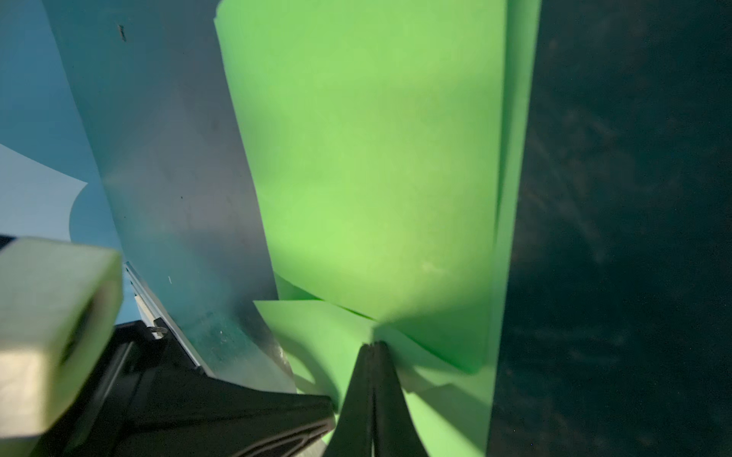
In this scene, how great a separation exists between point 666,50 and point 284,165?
9.8 centimetres

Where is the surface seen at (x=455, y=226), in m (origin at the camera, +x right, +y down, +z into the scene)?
(0.022, 0.003, 0.064)

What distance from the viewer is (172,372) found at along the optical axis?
10.7 centimetres

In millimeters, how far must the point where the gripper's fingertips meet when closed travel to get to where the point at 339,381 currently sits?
33

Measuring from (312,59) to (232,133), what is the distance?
0.064 meters

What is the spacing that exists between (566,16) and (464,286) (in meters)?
0.056

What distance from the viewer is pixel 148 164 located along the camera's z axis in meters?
0.224

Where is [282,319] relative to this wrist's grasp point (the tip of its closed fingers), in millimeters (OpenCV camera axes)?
(-44, 2, 42)

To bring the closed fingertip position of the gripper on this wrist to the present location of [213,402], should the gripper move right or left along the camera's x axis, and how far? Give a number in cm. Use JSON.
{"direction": "left", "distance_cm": 6.1}

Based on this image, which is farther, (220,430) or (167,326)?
(167,326)

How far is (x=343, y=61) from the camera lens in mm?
70

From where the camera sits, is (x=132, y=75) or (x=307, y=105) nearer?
(x=307, y=105)

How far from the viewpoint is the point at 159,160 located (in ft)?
0.658

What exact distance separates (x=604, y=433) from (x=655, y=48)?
0.236 feet

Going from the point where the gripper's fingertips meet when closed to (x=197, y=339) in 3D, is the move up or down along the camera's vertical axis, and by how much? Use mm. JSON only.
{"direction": "down", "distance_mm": 76}

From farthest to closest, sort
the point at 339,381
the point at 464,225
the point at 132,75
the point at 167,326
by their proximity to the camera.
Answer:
1. the point at 167,326
2. the point at 132,75
3. the point at 339,381
4. the point at 464,225

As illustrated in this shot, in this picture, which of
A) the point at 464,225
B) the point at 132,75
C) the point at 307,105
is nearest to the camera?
the point at 464,225

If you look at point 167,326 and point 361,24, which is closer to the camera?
point 361,24

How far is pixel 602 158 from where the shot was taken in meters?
0.046

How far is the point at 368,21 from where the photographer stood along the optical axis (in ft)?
0.204

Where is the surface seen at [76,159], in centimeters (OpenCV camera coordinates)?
(-50.4, -8.6, 44.3)

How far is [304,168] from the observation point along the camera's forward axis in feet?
0.304

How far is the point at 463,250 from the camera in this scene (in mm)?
65

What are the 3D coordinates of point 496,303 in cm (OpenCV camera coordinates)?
(3.2, 2.1, 6.4)

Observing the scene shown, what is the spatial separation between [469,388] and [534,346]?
0.025 metres

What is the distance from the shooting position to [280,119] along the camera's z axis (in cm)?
9.3

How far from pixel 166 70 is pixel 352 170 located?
0.491ft
